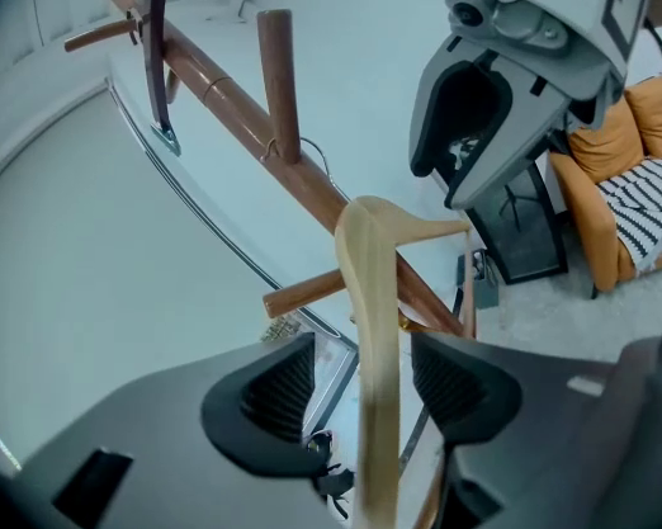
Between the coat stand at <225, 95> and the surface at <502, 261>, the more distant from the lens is the surface at <502, 261>.
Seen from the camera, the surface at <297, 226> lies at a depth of 72.4cm.
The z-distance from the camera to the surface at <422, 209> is 115.6cm.
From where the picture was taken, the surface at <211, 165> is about 61.1cm away.
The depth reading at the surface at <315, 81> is 91.7cm.
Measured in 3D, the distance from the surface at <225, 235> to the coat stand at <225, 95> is 75.0cm.
